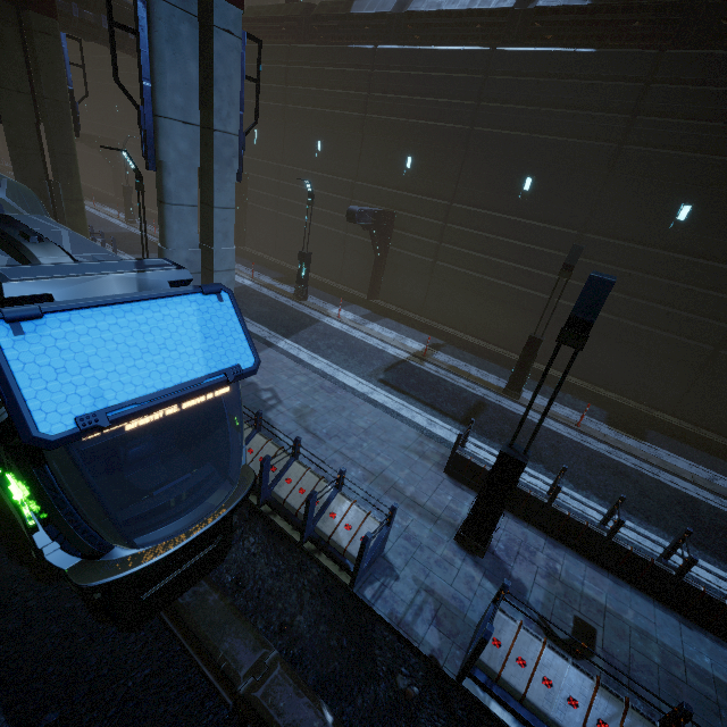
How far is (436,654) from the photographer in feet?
18.6

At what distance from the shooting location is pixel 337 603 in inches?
251

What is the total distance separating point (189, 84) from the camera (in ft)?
27.1

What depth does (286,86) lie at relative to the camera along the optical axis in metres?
21.5

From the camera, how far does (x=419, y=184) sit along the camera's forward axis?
18.5 meters

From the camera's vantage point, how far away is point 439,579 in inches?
266

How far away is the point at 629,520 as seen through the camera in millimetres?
9102

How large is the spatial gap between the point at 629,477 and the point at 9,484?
540 inches

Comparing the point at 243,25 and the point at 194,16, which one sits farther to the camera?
the point at 243,25

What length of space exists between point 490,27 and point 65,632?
2304 centimetres

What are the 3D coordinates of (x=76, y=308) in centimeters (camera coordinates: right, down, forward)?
(-291, -56, 369)

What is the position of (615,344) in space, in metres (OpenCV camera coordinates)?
(10.79, -0.80, 15.59)

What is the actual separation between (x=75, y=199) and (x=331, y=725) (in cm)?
2021

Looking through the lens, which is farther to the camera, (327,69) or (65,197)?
(327,69)

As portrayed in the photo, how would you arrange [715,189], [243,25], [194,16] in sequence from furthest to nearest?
[243,25] → [715,189] → [194,16]

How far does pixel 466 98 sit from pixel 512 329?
1065 centimetres

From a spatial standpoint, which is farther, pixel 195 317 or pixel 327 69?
pixel 327 69

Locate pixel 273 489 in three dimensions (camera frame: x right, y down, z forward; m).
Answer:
(-1.85, 2.58, 7.46)

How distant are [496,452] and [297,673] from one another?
24.1 feet

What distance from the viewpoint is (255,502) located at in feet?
24.4

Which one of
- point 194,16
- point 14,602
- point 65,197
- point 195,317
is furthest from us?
point 65,197

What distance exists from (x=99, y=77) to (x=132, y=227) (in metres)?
18.1

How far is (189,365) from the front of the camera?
4.41 meters
